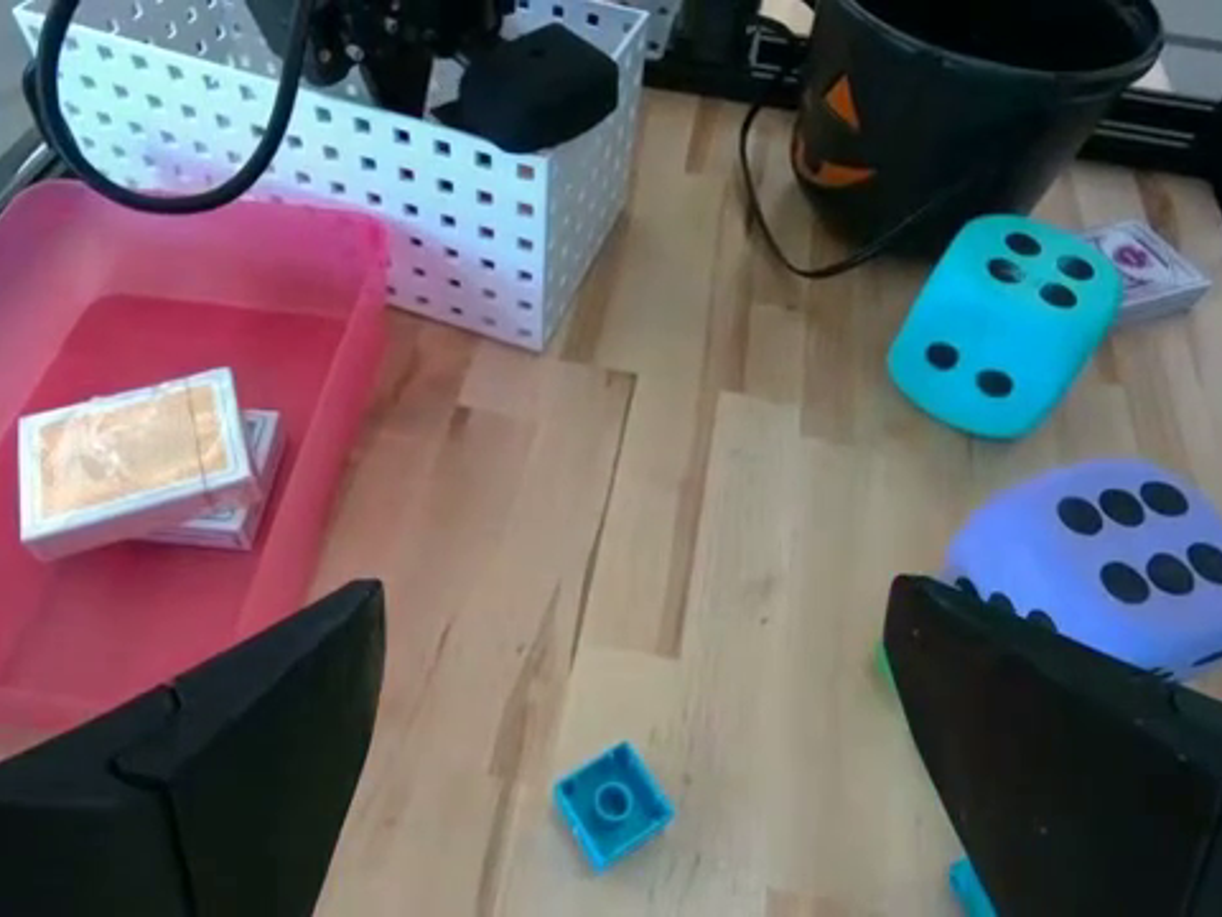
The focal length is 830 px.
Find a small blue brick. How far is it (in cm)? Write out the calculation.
Pixel: (617, 806)
Edges: (589, 765), (637, 846)
Apparent span = √((637 - 589)² + (846 - 765)²) = 94 px
Actual span ≈ 3.3 cm
Depth = focal length · actual span / apparent span = 830 · 3.3 / 94 = 29.1 cm
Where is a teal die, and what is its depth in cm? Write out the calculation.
Pixel: (1011, 314)
Edges: (941, 419), (1066, 232)
Apparent span = √((1066 - 941)² + (419 - 232)²) = 225 px
Actual span ≈ 10.6 cm
Depth = focal length · actual span / apparent span = 830 · 10.6 / 225 = 39.1 cm
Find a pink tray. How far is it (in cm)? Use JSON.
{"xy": [100, 301], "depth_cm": 45.0}
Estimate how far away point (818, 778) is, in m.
0.324
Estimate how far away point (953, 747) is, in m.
0.092
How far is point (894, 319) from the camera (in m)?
0.476
